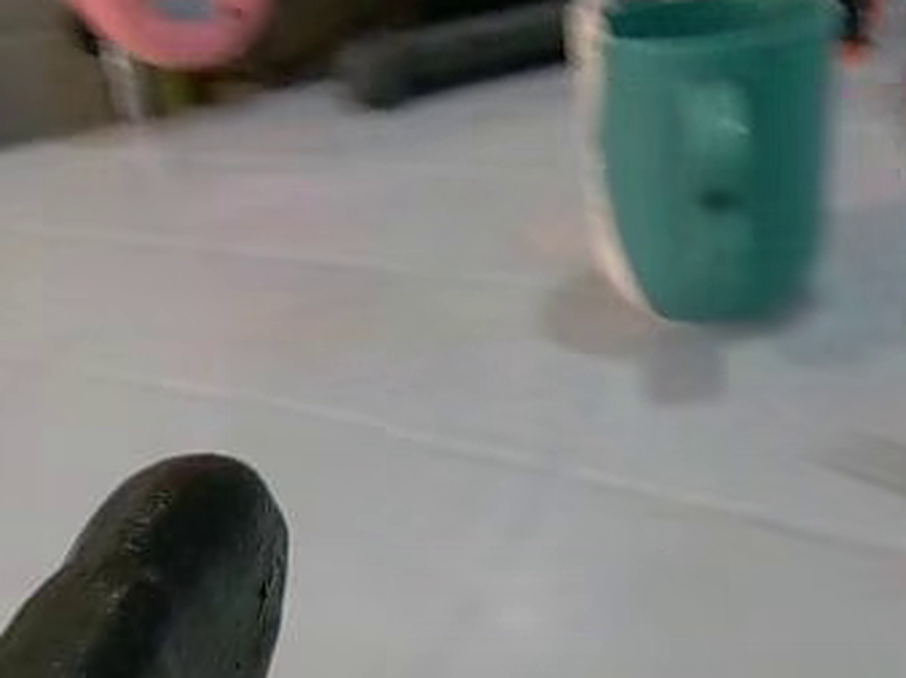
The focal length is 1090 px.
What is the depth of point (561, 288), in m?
0.390
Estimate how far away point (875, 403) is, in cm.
30.4
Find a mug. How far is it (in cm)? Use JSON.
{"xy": [703, 140], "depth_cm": 29.7}
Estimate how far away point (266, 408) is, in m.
0.336
